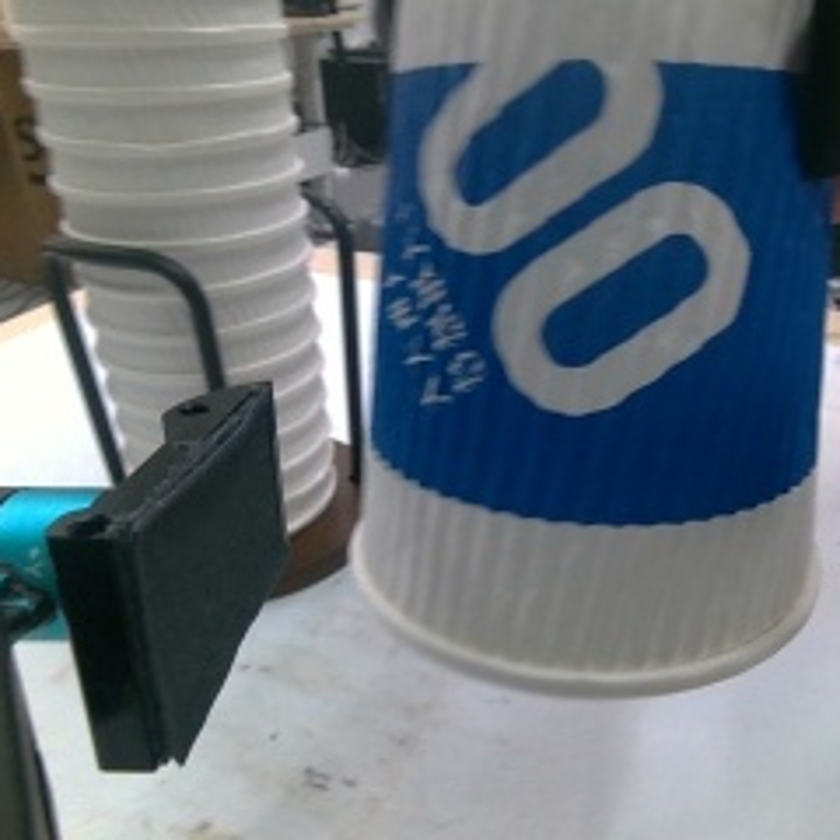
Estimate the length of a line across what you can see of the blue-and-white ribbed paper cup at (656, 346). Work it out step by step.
Real size ≈ 4.9 cm
Endpoints: (379, 337), (820, 352)
Apparent size = √((820 - 379)² + (352 - 337)²) = 441 px
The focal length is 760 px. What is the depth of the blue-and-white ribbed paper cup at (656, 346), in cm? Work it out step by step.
Distance = focal length × real size / apparent size = 760 × 4.9 / 441 = 8.4 cm
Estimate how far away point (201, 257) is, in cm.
23.1
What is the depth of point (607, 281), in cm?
7.3
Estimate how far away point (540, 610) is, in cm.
8.1
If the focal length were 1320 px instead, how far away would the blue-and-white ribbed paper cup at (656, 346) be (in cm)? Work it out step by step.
Distance = focal length × real size / apparent size = 1320 × 4.9 / 441 = 14.7 cm
